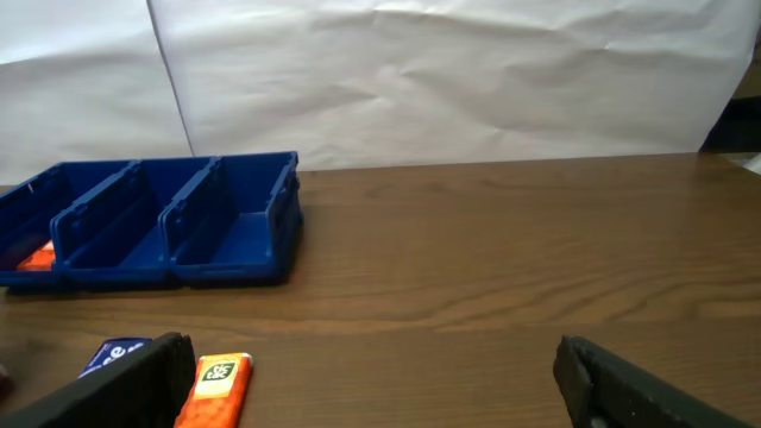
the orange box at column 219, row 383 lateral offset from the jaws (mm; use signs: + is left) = 111
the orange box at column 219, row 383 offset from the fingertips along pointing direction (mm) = 104
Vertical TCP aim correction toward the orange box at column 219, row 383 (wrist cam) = down
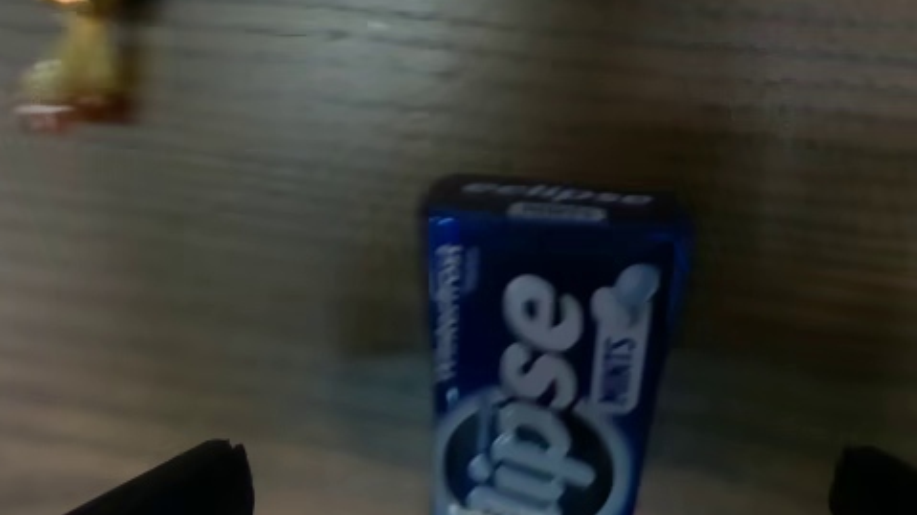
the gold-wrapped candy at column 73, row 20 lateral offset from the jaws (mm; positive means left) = 75
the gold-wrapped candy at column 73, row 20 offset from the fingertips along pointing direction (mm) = 29
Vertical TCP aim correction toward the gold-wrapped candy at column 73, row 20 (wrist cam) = up
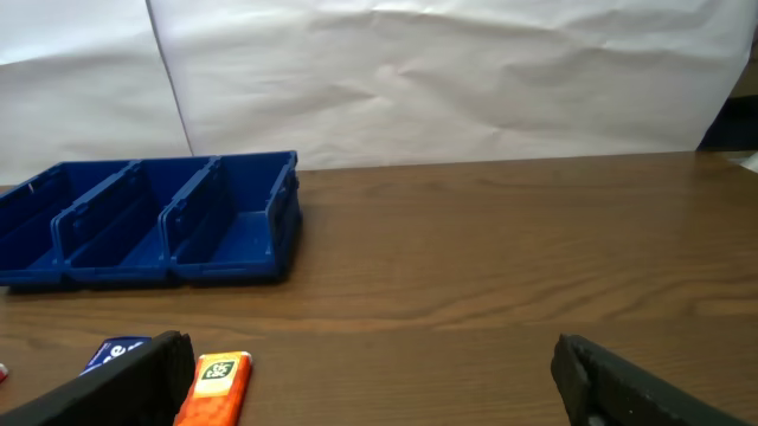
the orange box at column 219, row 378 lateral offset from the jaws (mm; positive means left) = 111
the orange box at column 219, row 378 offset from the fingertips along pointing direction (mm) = 107
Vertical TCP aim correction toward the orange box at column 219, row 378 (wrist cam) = down
